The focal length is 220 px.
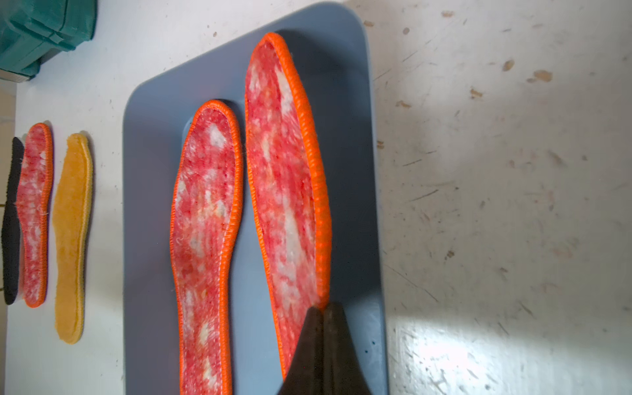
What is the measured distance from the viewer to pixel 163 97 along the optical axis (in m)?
0.177

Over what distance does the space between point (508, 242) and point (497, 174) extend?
1.22 inches

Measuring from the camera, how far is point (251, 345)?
16.1 centimetres

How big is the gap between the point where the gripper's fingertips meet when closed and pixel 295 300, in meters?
0.017

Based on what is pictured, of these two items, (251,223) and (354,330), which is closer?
(354,330)

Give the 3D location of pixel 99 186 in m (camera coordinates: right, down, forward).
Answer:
(-0.257, -0.008, 0.256)

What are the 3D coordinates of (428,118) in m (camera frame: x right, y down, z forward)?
(0.059, -0.038, 0.122)

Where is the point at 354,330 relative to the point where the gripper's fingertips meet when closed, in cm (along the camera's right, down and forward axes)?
(1.9, 2.6, 3.7)

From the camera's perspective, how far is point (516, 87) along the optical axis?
108 mm

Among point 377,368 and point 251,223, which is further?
point 251,223

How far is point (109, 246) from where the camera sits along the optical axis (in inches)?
9.52

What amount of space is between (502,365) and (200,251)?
0.649 ft

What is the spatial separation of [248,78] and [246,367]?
0.185 metres

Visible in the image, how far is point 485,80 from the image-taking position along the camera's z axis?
11.3cm

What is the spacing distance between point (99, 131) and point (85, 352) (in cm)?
23.7

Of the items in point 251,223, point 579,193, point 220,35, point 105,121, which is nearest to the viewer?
point 579,193

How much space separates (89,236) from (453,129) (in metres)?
0.381

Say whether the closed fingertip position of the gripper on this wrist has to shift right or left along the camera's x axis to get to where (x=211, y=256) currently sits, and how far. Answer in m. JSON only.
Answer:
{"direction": "left", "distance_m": 0.085}

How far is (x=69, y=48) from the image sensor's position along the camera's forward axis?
0.956 feet

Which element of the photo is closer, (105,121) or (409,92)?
(409,92)

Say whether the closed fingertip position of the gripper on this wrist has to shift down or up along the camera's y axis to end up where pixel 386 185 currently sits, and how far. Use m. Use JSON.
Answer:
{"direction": "up", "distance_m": 0.055}

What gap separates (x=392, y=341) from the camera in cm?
12.5

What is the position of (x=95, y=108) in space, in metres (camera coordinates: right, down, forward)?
(-0.272, -0.095, 0.265)

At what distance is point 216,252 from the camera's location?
169 mm

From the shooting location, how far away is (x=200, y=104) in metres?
0.182

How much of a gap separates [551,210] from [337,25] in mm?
133

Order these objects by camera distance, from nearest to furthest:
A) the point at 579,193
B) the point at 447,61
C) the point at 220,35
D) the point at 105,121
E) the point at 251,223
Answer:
the point at 579,193
the point at 447,61
the point at 251,223
the point at 220,35
the point at 105,121
